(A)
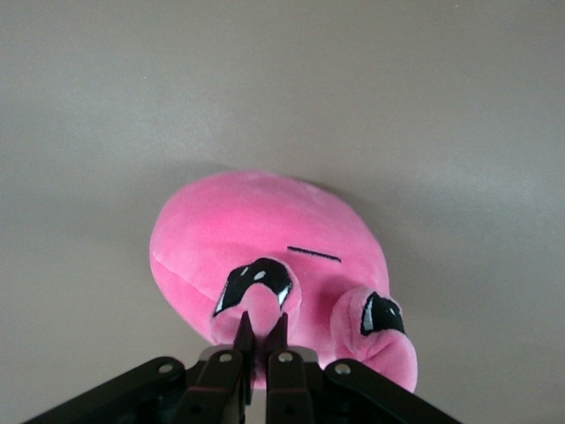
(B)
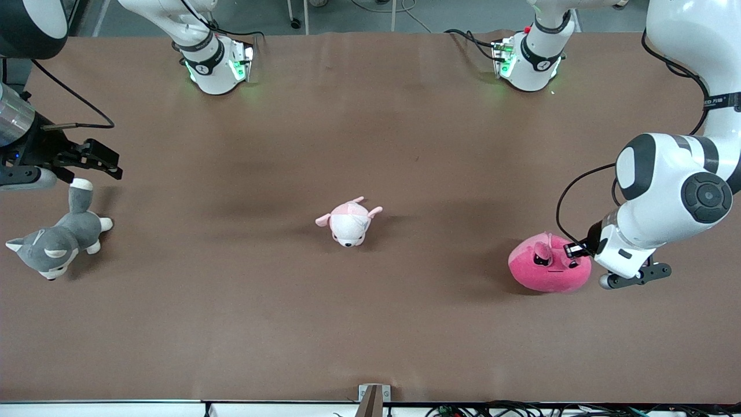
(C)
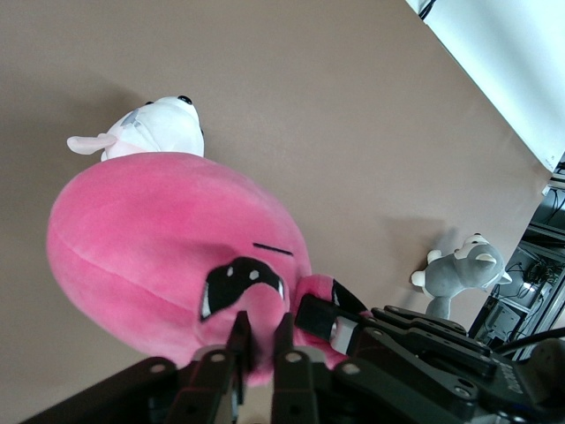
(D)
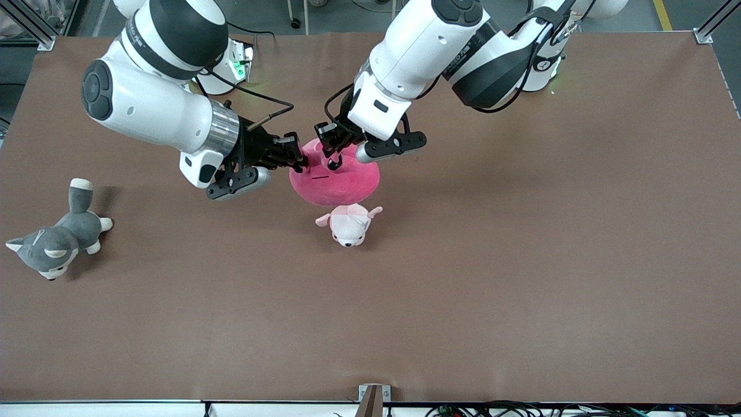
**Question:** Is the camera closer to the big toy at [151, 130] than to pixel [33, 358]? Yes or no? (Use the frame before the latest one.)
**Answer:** Yes

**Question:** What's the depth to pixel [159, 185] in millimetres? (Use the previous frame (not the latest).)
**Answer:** About 204mm from the camera.

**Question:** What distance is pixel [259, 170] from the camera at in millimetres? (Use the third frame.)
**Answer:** Its depth is about 586mm.

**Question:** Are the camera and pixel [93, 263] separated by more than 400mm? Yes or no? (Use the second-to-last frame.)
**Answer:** No

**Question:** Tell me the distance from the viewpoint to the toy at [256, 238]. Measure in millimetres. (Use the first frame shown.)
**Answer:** The camera is 213mm from the toy at [256, 238].

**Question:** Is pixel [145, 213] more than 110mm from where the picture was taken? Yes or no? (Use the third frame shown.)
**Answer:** Yes

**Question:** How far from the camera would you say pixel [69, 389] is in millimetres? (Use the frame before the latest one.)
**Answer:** 541mm from the camera.

